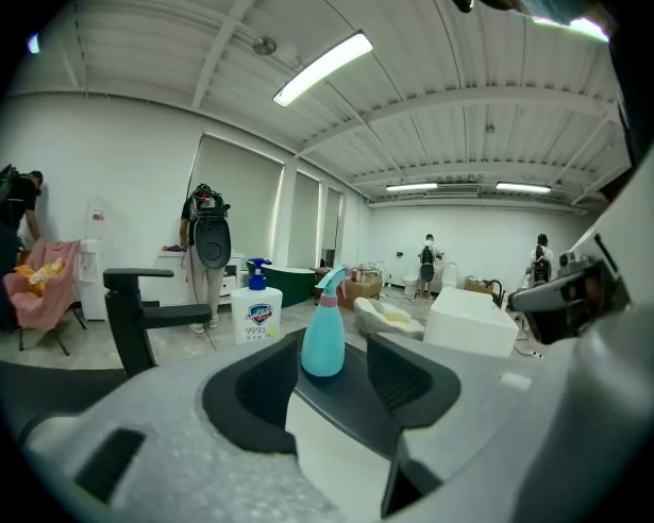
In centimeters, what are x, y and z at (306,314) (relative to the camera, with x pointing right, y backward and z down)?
(-30.2, -231.4, 78.3)

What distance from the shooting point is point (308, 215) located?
3440 mm

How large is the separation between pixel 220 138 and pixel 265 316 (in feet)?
9.803

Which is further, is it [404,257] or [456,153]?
[404,257]

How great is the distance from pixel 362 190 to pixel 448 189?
2.287 metres

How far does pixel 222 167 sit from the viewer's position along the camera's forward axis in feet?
6.685

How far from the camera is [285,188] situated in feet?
9.347

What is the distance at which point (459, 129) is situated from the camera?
58.03 inches

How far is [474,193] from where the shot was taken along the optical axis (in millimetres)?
2726

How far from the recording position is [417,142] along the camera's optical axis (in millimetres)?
2100

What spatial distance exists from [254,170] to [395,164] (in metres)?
2.566

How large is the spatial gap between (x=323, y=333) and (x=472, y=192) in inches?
176.87

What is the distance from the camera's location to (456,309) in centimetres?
121.0

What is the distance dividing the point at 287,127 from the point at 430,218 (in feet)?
13.482

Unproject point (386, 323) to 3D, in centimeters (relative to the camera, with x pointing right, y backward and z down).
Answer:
(59.3, -149.4, 62.9)

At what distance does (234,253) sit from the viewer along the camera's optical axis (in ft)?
6.377

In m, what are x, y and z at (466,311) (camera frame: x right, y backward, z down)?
(1.274, -1.154, 0.476)

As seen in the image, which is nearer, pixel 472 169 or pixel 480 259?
pixel 472 169

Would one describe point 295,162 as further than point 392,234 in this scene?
No

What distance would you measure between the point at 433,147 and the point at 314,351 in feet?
11.034

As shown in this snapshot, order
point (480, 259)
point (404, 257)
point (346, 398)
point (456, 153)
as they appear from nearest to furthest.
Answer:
point (346, 398), point (456, 153), point (480, 259), point (404, 257)

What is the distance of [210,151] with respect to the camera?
1829mm

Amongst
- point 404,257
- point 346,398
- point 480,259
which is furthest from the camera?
point 404,257
